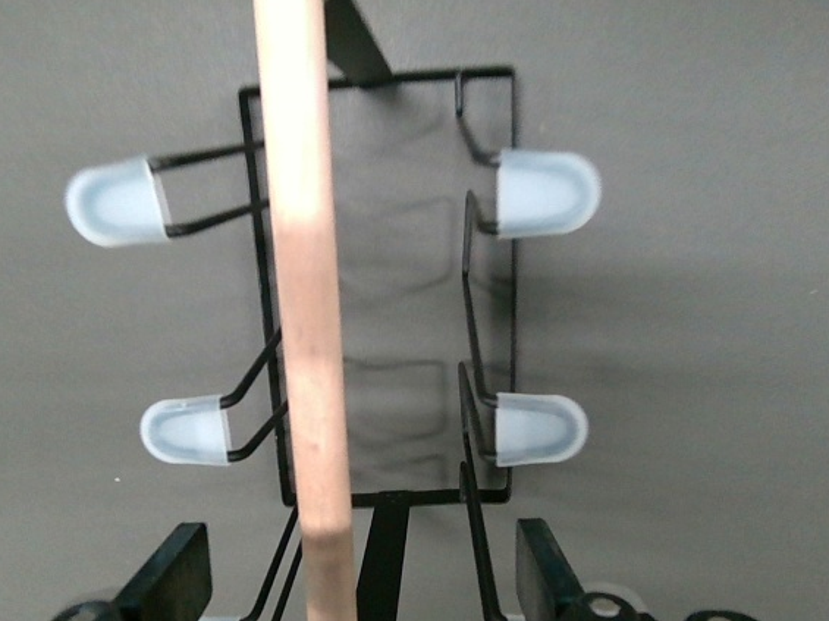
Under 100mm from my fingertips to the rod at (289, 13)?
no
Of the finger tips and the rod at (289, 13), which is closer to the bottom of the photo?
the finger tips
